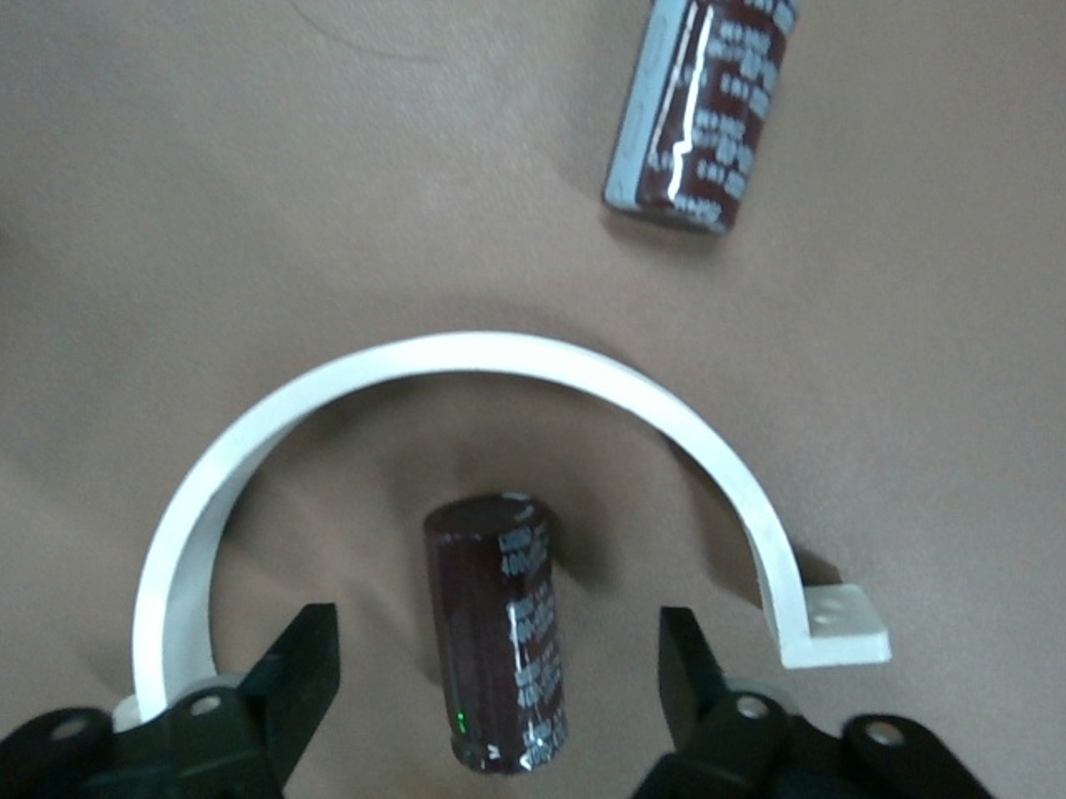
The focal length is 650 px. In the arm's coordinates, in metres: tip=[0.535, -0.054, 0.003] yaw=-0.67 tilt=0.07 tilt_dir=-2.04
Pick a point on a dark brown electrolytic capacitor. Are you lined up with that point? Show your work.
Dark brown electrolytic capacitor: at (500, 641)
Spot straight below the gripper: (497, 650)
Error right in the picture ~ 0.002 m
Error up in the picture ~ 0.010 m
Picture right, in the arm's axes = (cos(yaw), sin(yaw)) = (cos(-0.67), sin(-0.67)) = (0.784, -0.621)
Picture up, in the arm's axes = (-sin(yaw), cos(yaw)) = (0.621, 0.784)
Move = error right * picture right + error up * picture up = 0.002 * (0.784, -0.621) + 0.010 * (0.621, 0.784) = (0.008, 0.007) m
Target = tip + move = (0.535, -0.054) + (0.008, 0.007) = (0.543, -0.047) m
Length of the move = sqrt(0.008**2 + 0.007**2) = 0.011 m
Lined up (within 0.02 m)? 0.011 < 0.02, so yes
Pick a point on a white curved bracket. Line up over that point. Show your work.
White curved bracket: at (500, 358)
Spot straight below the gripper: (497, 650)
Error right in the picture ~ 0.003 m
Error up in the picture ~ 0.075 m
Picture right, in the arm's axes = (cos(yaw), sin(yaw)) = (cos(-0.67), sin(-0.67)) = (0.784, -0.621)
Picture up, in the arm's axes = (-sin(yaw), cos(yaw)) = (0.621, 0.784)
Move = error right * picture right + error up * picture up = 0.003 * (0.784, -0.621) + 0.075 * (0.621, 0.784) = (0.049, 0.057) m
Target = tip + move = (0.535, -0.054) + (0.049, 0.057) = (0.584, 0.003) m
Length of the move = sqrt(0.049**2 + 0.057**2) = 0.075 m
Lined up to begin with (within 0.02 m)? 0.075 >= 0.02, so no
